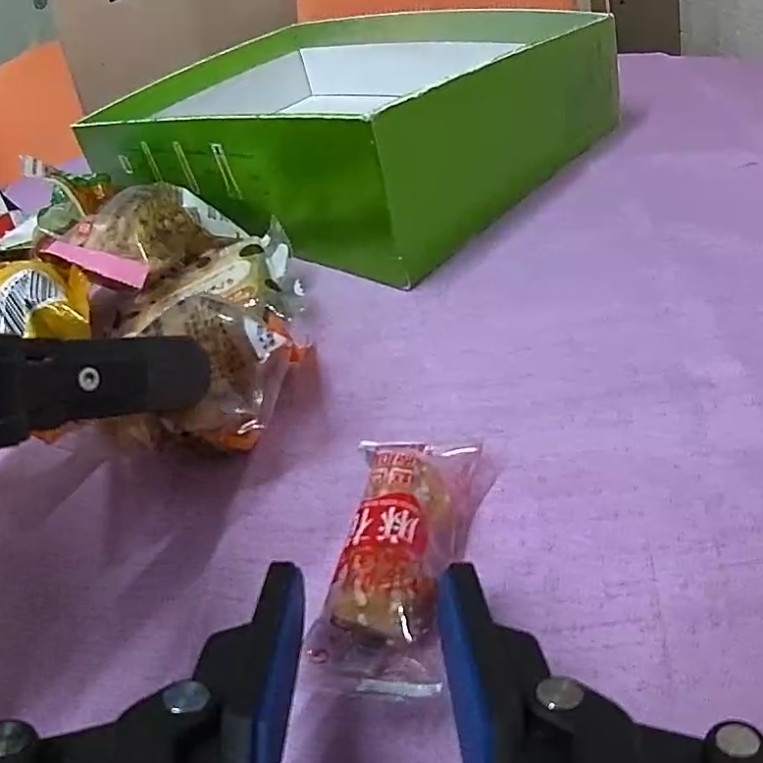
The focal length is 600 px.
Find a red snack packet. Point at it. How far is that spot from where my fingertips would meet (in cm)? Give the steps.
Where the fingertips would meet: pixel (373, 594), depth ≈ 12.9 cm
Red snack packet: pixel (371, 636), depth ≈ 11.4 cm
Forward = object depth - fingertip depth = 11.4 - 12.9 = -1.5 cm
Right of the fingertips ≈ -0.1 cm
Down from the fingertips ≈ 0.5 cm
Total distance = sqrt(forward^2 + right^2 + down^2) = sqrt((-1.5)^2 + (-0.1)^2 + 0.5^2) = 1.6 cm
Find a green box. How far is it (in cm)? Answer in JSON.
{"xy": [386, 136], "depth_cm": 17.8}
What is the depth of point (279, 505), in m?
0.162
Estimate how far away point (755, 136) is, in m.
0.268
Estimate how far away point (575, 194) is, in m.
0.248
